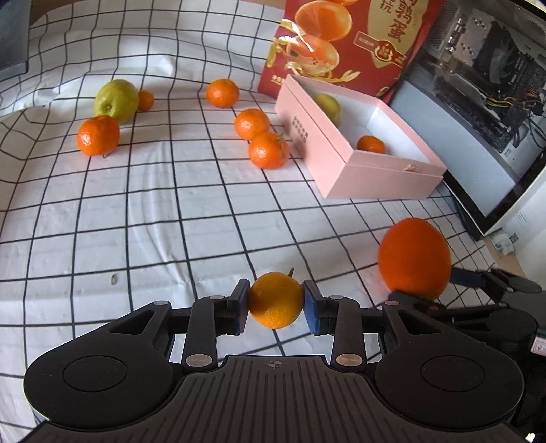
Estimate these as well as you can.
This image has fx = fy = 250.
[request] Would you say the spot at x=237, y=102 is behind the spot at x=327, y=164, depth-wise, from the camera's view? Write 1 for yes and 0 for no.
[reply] 1
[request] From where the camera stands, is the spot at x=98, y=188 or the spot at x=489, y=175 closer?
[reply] The spot at x=98, y=188
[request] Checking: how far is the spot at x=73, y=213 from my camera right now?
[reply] Roughly 17.3 cm
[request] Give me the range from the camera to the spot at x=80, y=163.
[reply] Roughly 20.7 cm
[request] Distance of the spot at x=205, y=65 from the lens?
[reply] Roughly 33.2 cm
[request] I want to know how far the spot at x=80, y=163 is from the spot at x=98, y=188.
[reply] Roughly 5.1 cm
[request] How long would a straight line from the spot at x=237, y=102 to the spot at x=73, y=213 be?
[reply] Roughly 29.1 cm
